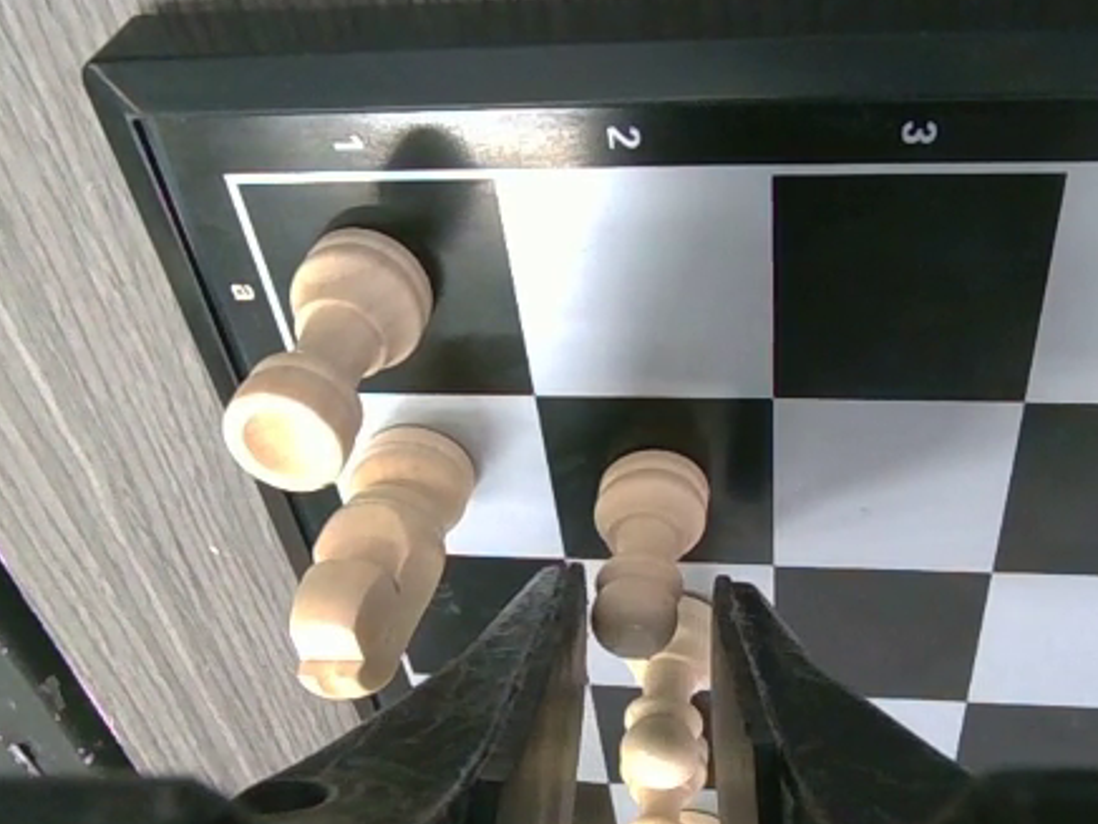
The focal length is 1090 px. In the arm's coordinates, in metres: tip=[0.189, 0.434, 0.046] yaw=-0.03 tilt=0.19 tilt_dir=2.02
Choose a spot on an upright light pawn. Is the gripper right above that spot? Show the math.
Upright light pawn: at (648, 520)
Going straight down, the gripper lands at: (641, 589)
Gap right in the image ≈ 0.001 m
Gap up in the image ≈ 0.009 m
Image right, in the arm's axes = (cos(yaw), sin(yaw)) = (cos(-0.03), sin(-0.03)) = (1.000, -0.030)
Image up, in the arm's axes = (-sin(yaw), cos(yaw)) = (0.030, 1.000)
Move = gap right · image right + gap up · image up = 0.001 · (1.000, -0.030) + 0.009 · (0.030, 1.000) = (0.001, 0.009) m
Goal = tip + move = (0.189, 0.434) + (0.001, 0.009) = (0.190, 0.443) m
Length of the move = √(0.001² + 0.009²) = 0.009 m
Lined up (within 0.02 m)? 0.009 < 0.02, so yes
